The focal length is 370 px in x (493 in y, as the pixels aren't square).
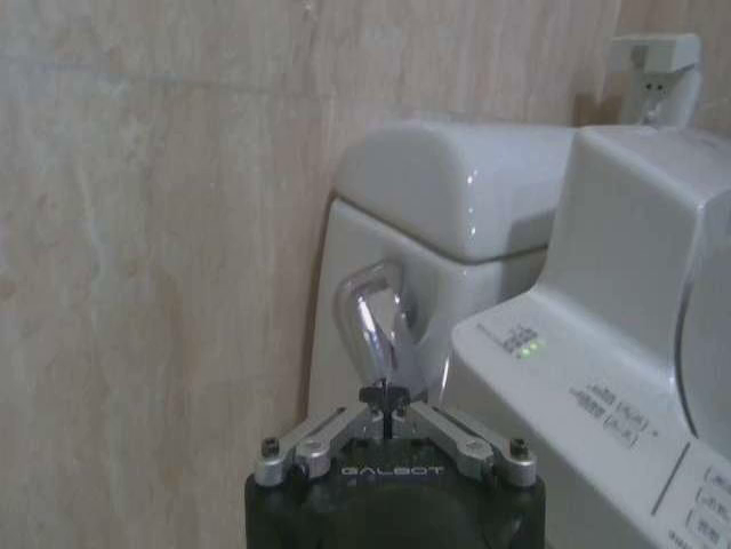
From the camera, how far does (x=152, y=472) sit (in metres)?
0.297

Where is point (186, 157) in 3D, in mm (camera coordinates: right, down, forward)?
(-136, -69, 273)

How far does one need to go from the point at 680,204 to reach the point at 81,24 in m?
0.337

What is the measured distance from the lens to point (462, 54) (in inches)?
17.71

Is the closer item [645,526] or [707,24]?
[645,526]

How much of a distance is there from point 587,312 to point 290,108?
25.4 cm

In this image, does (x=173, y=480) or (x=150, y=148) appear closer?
(x=150, y=148)

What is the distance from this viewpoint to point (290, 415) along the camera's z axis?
380 mm

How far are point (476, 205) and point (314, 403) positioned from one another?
0.225m

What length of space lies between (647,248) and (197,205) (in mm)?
291

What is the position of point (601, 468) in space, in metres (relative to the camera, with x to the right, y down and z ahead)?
(0.089, 0.054, 0.142)

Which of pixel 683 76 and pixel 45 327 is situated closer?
pixel 45 327

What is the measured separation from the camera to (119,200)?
250 millimetres

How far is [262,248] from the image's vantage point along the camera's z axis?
1.066ft

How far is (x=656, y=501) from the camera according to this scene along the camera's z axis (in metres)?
0.136

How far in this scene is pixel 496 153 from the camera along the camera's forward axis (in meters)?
0.258

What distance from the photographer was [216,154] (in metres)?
0.286
